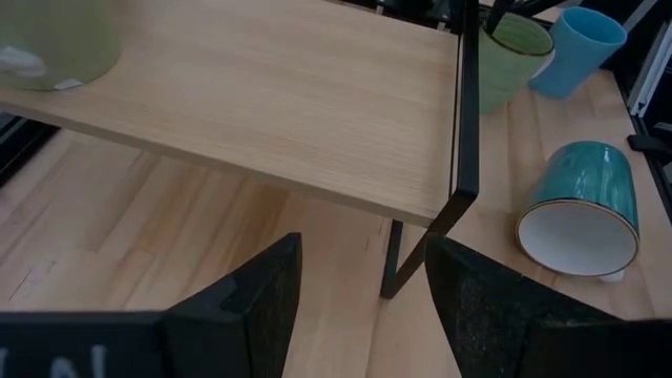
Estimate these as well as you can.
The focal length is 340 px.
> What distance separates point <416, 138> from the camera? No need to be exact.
0.23m
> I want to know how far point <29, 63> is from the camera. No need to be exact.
0.19m
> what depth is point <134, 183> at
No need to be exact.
0.34m
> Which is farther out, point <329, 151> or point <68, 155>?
point <68, 155>
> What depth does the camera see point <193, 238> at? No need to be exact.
0.32m
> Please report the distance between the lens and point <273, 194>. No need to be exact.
0.36m
